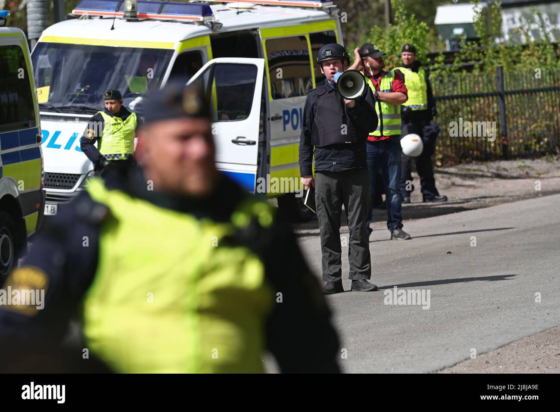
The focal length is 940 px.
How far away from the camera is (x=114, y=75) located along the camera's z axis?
35.4 ft

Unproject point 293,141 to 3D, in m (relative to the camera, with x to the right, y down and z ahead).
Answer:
(0.16, -0.80, 11.59)

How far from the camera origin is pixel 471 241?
1017 centimetres

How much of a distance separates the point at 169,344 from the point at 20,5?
25.9 m

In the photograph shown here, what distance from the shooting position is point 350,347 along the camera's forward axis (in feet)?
19.7

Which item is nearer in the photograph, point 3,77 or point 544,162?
point 3,77

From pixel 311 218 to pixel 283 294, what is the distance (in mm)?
10395

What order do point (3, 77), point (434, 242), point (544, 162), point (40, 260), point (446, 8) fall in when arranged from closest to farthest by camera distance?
point (40, 260)
point (3, 77)
point (434, 242)
point (544, 162)
point (446, 8)

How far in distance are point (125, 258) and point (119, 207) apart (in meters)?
0.12

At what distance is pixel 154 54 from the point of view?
10.8 metres

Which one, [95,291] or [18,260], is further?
[18,260]

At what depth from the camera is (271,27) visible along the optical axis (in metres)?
11.7

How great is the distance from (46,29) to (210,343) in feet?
32.9

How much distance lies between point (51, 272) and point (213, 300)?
1.25ft

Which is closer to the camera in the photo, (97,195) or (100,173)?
(97,195)

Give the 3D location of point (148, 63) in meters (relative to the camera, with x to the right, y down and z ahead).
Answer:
(-1.50, -1.63, 10.73)

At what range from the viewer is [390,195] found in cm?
991

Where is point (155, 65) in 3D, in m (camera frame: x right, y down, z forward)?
(-1.42, -1.60, 10.68)

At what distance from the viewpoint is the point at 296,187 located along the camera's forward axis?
38.8 ft

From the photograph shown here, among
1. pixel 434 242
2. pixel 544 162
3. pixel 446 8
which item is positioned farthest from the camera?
pixel 446 8

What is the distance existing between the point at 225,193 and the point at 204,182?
0.25 ft

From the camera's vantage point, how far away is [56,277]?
2.16 metres

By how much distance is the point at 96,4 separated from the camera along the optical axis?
11805 mm
